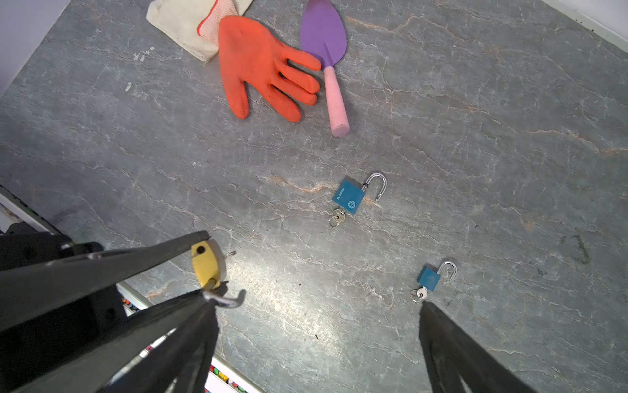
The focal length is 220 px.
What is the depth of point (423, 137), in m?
0.34
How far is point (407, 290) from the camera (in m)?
0.32
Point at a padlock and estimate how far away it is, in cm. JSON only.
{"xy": [350, 194], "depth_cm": 31.9}
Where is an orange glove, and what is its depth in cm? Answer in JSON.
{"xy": [253, 55], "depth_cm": 32.9}
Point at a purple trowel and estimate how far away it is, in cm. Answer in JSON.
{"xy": [323, 36], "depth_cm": 34.3}
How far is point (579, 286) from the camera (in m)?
0.32
